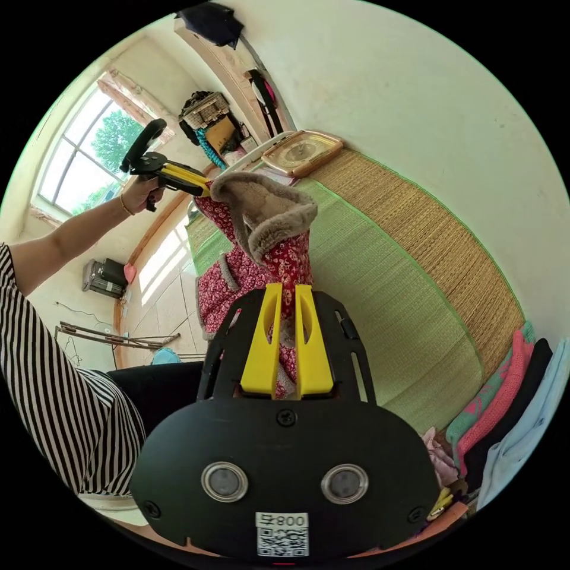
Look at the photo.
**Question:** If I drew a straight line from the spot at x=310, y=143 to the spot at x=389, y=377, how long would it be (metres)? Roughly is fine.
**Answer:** 1.08 metres.

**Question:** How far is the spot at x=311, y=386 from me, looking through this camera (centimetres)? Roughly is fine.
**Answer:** 6 centimetres.

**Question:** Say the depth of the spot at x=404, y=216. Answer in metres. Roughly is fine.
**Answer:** 0.48 metres.

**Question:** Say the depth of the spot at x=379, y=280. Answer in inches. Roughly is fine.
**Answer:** 18 inches.

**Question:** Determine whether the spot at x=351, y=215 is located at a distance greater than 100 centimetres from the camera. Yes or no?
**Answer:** No.

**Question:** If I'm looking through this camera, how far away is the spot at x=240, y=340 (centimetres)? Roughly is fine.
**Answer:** 8 centimetres.

